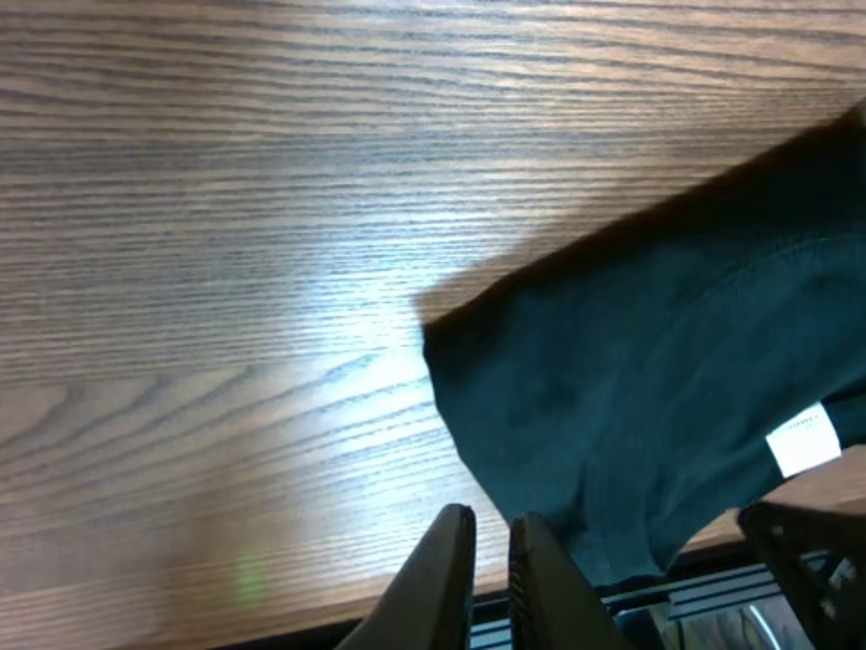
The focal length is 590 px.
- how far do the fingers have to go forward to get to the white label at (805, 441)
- about 4.9 in
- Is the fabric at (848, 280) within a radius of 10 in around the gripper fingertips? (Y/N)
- Y
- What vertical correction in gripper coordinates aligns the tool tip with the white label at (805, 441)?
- down: 3.0 in
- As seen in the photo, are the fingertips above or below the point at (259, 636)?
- above
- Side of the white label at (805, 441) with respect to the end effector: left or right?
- right
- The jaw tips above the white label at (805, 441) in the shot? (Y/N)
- N
